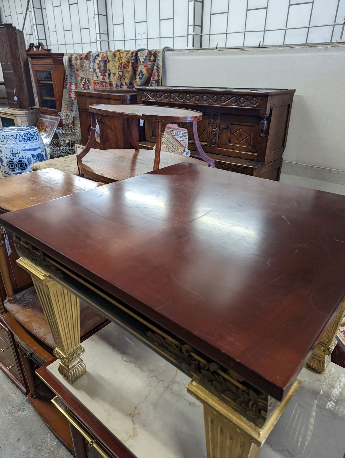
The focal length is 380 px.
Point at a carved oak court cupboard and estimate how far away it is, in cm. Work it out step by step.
Position in the image: (231, 124)
Edges: (139, 98), (286, 141)
Span in pixels = sqrt((286 - 139)^2 + (141 - 98)^2) = 153 px
True span ≈ 113.8 cm
Distance = focal length * true span / span in pixels = 380 * 113.8 / 153 = 282.6 cm
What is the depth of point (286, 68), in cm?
295.2
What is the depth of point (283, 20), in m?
3.337
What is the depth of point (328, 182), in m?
3.016
